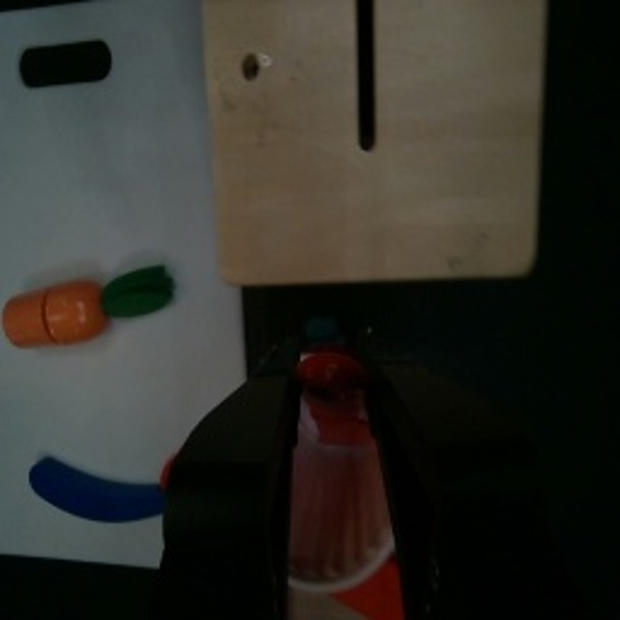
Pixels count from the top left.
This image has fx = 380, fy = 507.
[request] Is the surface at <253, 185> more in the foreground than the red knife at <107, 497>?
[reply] yes
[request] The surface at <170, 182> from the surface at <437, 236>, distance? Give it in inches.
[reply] 8.5 in
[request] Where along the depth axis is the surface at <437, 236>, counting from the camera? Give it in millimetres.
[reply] 188 mm
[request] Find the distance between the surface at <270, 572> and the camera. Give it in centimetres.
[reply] 7.8 cm
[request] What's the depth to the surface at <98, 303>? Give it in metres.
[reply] 0.310 m
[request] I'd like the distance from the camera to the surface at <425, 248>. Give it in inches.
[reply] 7.5 in
